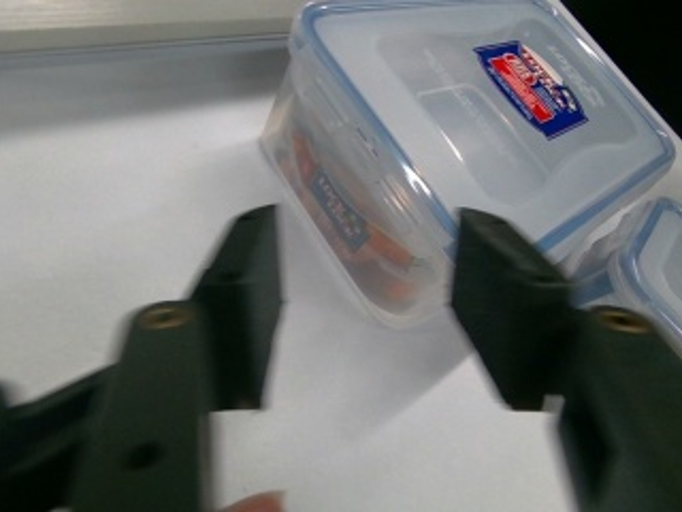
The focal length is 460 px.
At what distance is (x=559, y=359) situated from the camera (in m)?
0.081

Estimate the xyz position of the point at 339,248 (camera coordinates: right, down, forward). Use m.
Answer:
(0.000, -0.003, 0.197)

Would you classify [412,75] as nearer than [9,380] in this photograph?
No

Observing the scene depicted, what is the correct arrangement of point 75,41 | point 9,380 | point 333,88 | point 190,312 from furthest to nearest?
point 75,41, point 333,88, point 9,380, point 190,312

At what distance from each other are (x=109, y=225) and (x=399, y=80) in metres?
0.119

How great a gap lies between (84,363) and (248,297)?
93 millimetres

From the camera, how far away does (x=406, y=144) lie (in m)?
0.157

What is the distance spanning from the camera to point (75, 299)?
150 millimetres

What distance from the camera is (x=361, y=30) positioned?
175 mm

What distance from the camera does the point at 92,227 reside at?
0.540 ft

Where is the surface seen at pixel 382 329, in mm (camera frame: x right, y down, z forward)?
(18, 31, 198)

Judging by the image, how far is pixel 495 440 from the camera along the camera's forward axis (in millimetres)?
196

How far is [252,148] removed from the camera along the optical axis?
0.704 ft

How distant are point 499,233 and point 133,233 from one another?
13.3 centimetres

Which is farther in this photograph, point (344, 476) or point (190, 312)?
point (344, 476)

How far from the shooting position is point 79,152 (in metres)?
0.176

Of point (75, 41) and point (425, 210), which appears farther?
point (75, 41)

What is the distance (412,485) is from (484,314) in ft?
0.350

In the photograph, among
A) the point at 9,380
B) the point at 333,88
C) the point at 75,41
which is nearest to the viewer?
the point at 9,380

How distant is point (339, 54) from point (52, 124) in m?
0.114

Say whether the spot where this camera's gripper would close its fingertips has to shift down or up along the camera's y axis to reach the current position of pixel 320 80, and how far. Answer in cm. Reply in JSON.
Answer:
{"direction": "up", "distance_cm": 6.4}

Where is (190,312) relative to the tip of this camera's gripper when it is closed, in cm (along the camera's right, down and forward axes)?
(-3.4, 0.7, -3.4)

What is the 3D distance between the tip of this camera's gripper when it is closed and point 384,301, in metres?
0.081

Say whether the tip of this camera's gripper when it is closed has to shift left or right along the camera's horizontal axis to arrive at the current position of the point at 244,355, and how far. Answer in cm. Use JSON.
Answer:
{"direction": "left", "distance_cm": 2.6}

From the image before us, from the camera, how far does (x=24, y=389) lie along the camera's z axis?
0.435 feet

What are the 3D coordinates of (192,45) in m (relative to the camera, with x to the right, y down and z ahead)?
(-0.074, -0.105, 0.229)
